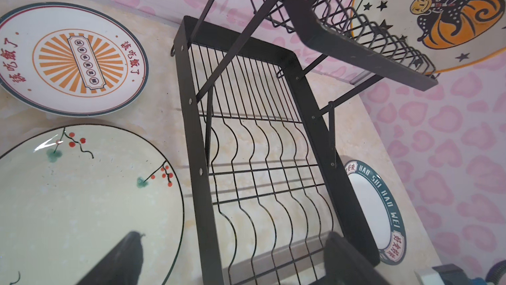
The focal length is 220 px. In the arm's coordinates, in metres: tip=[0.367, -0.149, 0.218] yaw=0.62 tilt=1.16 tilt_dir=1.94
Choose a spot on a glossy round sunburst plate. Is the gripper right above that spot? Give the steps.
Glossy round sunburst plate: at (65, 58)
Where the gripper would land: (131, 273)
Error right in the picture ≈ -0.142 m
Error up in the picture ≈ 0.229 m
Picture right, in the arm's axes = (cos(yaw), sin(yaw)) = (cos(0.62), sin(0.62)) = (0.814, 0.581)
Picture up, in the arm's axes = (-sin(yaw), cos(yaw)) = (-0.581, 0.814)
Move = error right × picture right + error up × picture up = -0.142 × (0.814, 0.581) + 0.229 × (-0.581, 0.814) = (-0.249, 0.104) m
Goal = tip + move = (0.367, -0.149) + (-0.249, 0.104) = (0.118, -0.045) m
Length of the move = √((-0.249)² + 0.104²) = 0.270 m
Lined up (within 0.02 m)? 0.270 ≥ 0.02, so no
